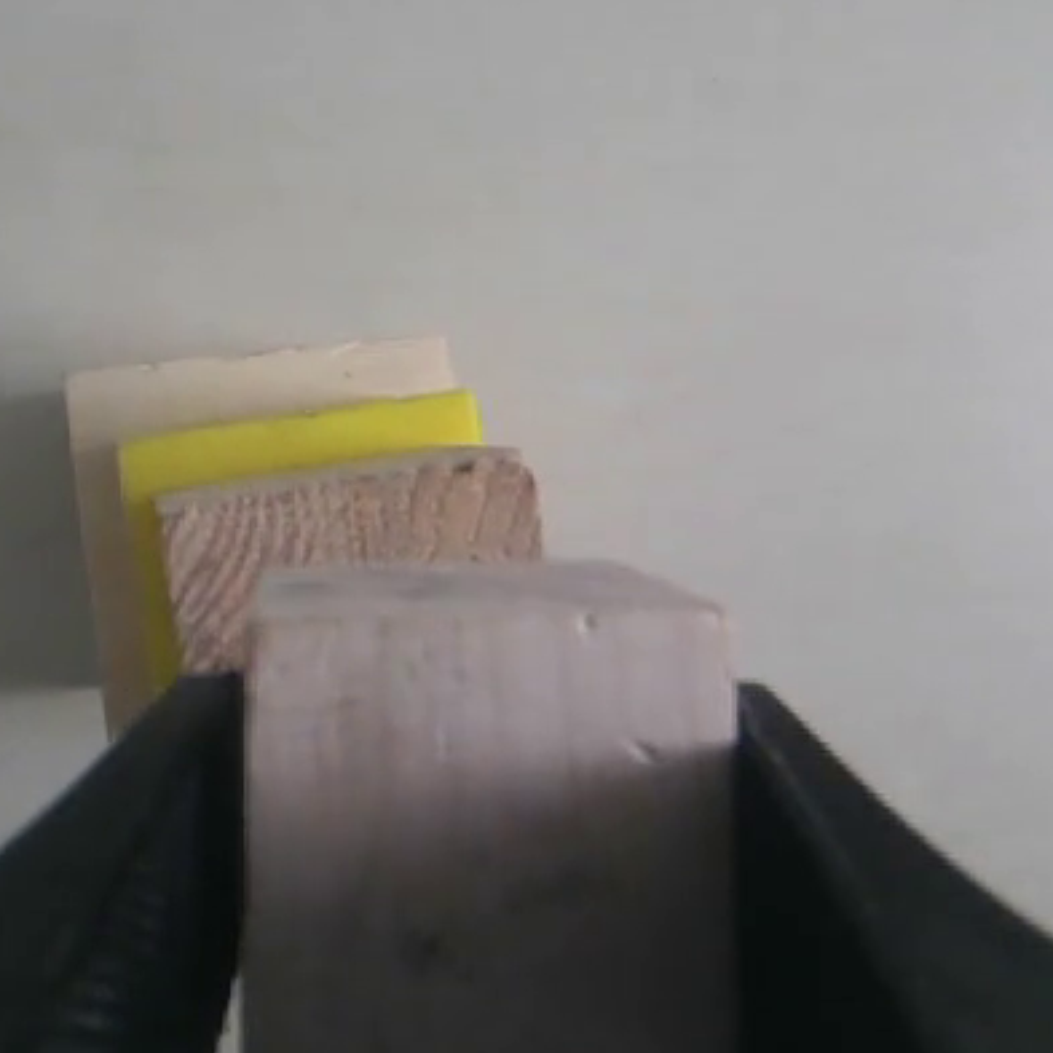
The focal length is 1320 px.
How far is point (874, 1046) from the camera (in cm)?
7.4
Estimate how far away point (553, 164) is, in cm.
37.0
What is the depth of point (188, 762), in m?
0.100
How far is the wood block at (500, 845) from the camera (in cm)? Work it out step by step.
Physical size ≈ 3.7 cm
Edges: (246, 843), (729, 847)
Apparent size = √((729 − 246)² + (847 − 843)²) = 483 px
Distance from the camera = focal length × physical size / apparent size = 1320 × 3.7 / 483 = 10.1 cm
